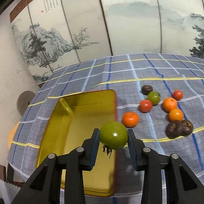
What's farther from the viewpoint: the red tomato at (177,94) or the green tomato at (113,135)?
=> The red tomato.
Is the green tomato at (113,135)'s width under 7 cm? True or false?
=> true
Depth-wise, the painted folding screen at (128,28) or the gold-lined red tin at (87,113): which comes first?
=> The gold-lined red tin, it seems.
